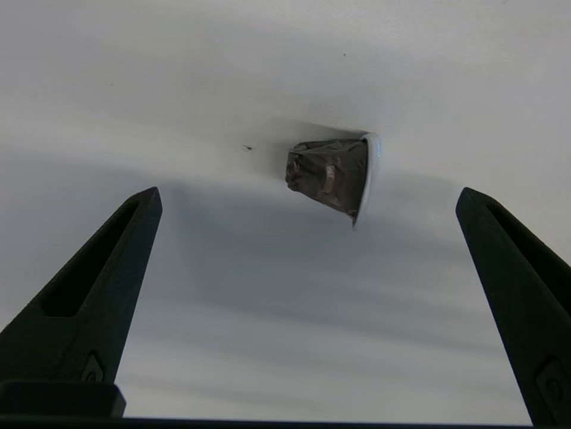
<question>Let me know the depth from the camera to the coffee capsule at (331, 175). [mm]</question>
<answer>The depth is 108 millimeters.</answer>
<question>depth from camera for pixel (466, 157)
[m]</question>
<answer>Estimated at 0.135 meters.</answer>
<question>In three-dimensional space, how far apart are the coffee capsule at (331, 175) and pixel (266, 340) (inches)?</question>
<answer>approx 3.9 inches</answer>
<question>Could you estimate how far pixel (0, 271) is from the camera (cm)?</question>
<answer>Approximately 15.3 centimeters.</answer>
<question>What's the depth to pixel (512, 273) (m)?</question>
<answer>That's 0.094 meters.</answer>
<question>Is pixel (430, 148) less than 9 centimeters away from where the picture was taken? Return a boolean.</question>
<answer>false</answer>
